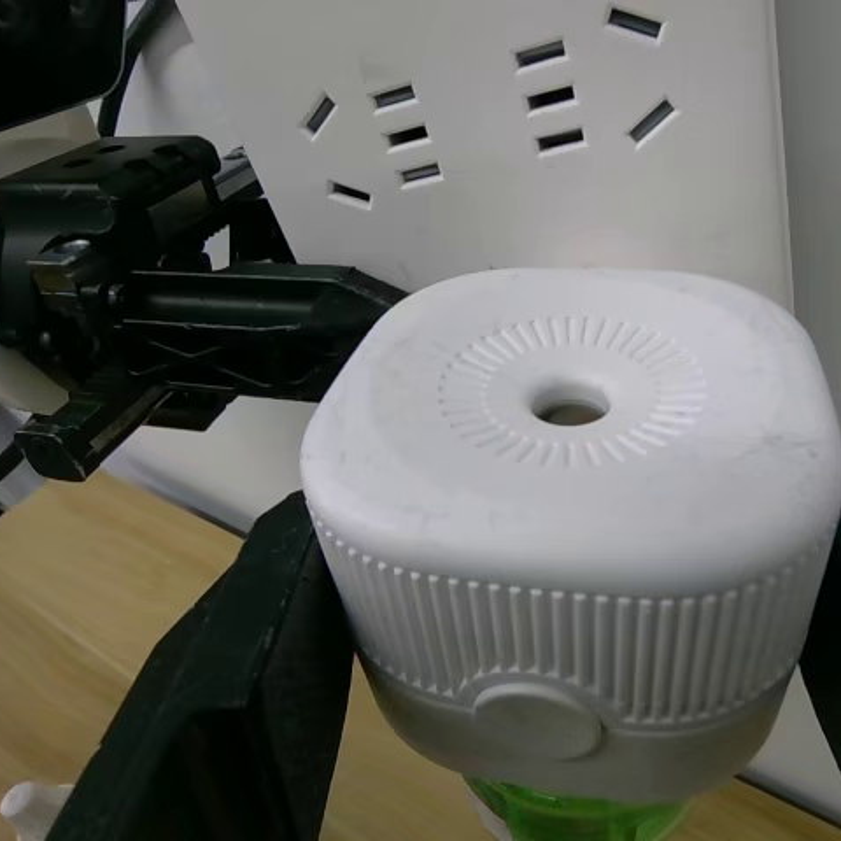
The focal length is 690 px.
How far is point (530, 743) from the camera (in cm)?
7.3
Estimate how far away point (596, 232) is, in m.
0.110
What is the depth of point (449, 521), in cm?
6.2
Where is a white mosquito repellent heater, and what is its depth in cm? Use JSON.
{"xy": [570, 473], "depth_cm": 6.6}
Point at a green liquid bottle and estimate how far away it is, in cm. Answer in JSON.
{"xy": [559, 813], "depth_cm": 8.7}
